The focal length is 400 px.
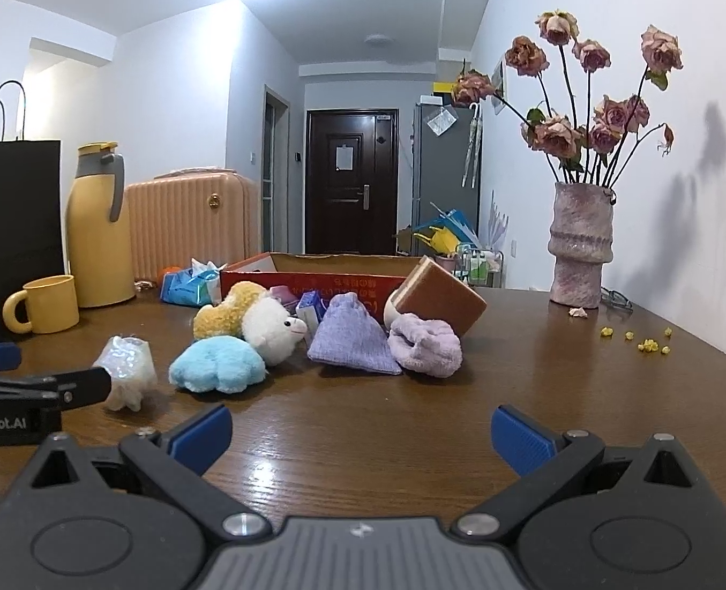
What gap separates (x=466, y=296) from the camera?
46.3cm

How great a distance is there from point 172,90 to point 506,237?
2844 millimetres

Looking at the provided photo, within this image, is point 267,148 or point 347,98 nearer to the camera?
point 267,148

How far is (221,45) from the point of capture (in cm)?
263.7

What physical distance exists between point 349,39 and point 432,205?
7.090 feet

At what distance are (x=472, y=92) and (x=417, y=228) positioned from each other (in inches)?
105.21

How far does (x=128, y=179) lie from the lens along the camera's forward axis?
295.2 centimetres

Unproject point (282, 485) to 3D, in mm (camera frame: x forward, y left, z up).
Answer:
(230, 52, -120)

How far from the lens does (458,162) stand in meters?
3.11

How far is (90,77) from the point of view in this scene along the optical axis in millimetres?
2788

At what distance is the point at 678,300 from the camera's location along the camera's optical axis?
603 mm

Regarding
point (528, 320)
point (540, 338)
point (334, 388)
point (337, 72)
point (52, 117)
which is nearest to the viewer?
point (334, 388)

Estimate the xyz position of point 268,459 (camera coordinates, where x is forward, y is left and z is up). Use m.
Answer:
(0.257, 0.066, -0.114)

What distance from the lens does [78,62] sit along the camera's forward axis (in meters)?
2.76

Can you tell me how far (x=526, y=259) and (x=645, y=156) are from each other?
1089mm

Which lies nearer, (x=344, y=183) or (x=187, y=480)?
(x=187, y=480)

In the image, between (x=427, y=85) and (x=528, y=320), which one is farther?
(x=427, y=85)

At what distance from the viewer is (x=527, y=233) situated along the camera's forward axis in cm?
178.3

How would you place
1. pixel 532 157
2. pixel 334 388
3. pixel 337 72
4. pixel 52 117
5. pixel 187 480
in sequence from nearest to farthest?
pixel 187 480
pixel 334 388
pixel 532 157
pixel 52 117
pixel 337 72

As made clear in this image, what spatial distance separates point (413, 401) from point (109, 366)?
271mm

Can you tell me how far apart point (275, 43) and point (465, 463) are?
438.3 cm

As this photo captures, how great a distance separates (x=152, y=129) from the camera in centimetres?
284.1

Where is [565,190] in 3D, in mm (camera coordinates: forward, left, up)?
(674, -385, 203)
